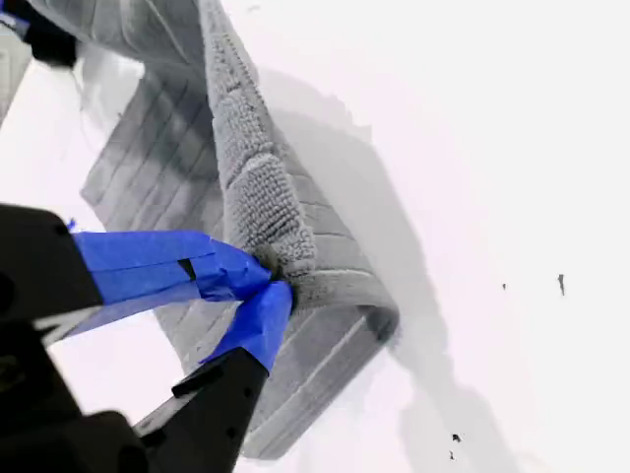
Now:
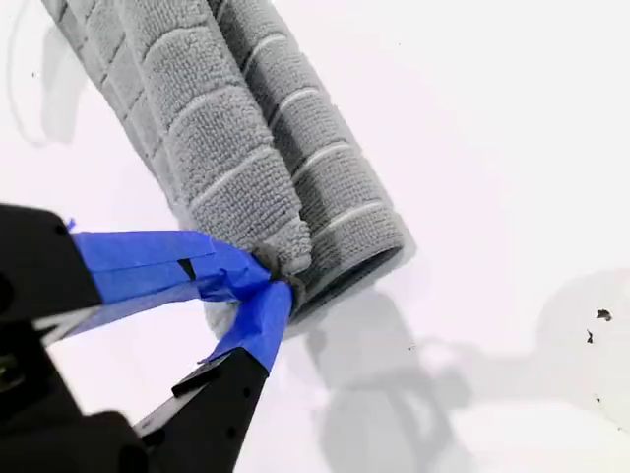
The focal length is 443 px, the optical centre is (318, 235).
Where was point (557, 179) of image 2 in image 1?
[423, 344]
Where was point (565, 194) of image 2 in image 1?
[429, 354]
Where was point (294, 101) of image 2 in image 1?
hidden
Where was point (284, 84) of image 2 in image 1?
hidden
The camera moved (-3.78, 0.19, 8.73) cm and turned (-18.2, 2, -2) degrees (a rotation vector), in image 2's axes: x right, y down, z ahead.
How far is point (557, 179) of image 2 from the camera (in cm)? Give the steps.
In image 1: (423, 344)
Lens distortion: small
Without the rotation = (423, 344) rotated by (18.2, -2, 2) degrees = (403, 204)
Disparity in x = 403 − 557 = -154 px
Pixels from centre = 403 − 318 = 85 px
Depth = (focal length × move right − pixels from centre × move ahead) / disparity = (443 × (-3.78) − 85 × 8.73) / (-154) = (-1674.54 − 742.05) / (-154) = -2416.59 / (-154) = 15.7 cm
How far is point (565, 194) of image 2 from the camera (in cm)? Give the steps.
In image 1: (429, 354)
Lens distortion: small
Without the rotation = (429, 354) rotated by (18.2, -2, 2) degrees = (408, 214)
Disparity in x = 408 − 565 = -157 px
Pixels from centre = 408 − 318 = 90 px
Depth = (focal length × move right − pixels from centre × move ahead) / disparity = (443 × (-3.78) − 90 × 8.73) / (-157) = (-1674.54 − 785.7) / (-157) = -2460.24 / (-157) = 15.7 cm
